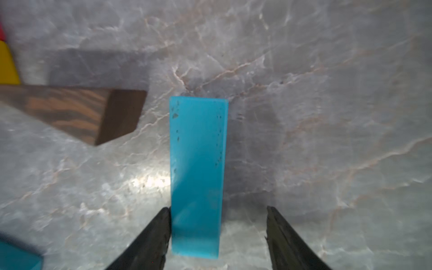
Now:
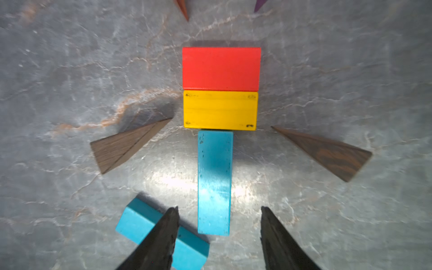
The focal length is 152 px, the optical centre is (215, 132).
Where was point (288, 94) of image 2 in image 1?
[43, 32]
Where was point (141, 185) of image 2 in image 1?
out of view
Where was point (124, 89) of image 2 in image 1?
out of view
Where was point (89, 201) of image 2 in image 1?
out of view
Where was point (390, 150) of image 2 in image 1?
[211, 89]
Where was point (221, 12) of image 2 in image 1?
out of view
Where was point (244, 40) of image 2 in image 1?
out of view
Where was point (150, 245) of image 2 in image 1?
on the gripper
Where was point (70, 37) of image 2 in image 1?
out of view
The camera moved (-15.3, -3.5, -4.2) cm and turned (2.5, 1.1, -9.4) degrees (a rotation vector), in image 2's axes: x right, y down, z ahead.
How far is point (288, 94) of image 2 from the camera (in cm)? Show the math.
Match in image 1: (43, 32)
Lens distortion: small, but non-square pixels can throw off triangulation
Depth: about 13.0 cm
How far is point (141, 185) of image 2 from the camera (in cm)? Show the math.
Match in image 1: out of view, so can't triangulate
Depth: about 15.3 cm
